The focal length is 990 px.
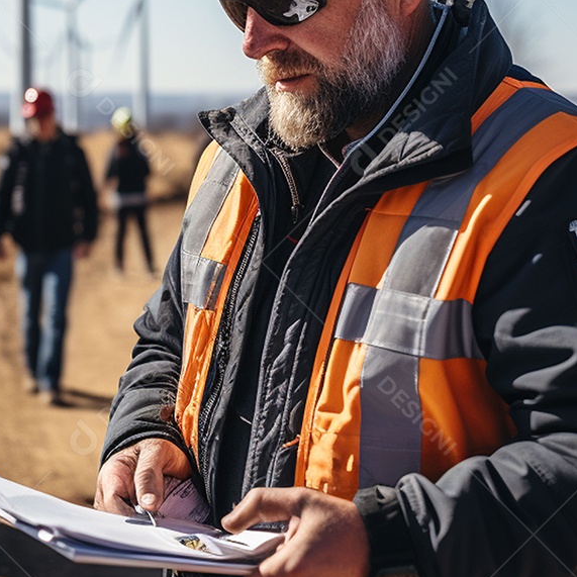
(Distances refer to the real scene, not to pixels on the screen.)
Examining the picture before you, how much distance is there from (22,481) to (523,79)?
5.09 meters

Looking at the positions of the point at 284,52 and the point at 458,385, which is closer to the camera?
the point at 458,385

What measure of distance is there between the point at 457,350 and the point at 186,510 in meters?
0.72

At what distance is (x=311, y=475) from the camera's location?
1618mm

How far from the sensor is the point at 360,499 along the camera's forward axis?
1.45 metres

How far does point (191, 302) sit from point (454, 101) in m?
0.70

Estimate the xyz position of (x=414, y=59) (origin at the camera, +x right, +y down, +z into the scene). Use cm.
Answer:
(24, -44, 189)

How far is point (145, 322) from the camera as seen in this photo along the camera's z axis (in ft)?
7.79

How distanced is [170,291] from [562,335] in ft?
3.61

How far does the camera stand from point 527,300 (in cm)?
144

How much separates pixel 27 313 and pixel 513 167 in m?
7.05

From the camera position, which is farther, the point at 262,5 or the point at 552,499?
the point at 262,5

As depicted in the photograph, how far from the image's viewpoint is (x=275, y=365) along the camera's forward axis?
1728 millimetres

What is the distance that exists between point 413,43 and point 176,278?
76cm

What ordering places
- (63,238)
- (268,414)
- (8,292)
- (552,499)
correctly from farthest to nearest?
1. (8,292)
2. (63,238)
3. (268,414)
4. (552,499)

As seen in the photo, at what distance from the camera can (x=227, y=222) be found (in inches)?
79.0

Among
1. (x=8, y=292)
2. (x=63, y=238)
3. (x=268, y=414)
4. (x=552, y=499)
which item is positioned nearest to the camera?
(x=552, y=499)

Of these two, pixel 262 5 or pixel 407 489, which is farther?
pixel 262 5

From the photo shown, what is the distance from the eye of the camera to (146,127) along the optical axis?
3483 centimetres

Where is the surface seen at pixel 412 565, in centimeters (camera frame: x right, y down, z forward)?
(17, 39, 141)

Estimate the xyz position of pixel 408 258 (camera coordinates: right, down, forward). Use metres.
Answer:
(0.19, -0.05, 1.57)

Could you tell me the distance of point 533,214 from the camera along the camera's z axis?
4.84ft

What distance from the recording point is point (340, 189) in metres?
1.73
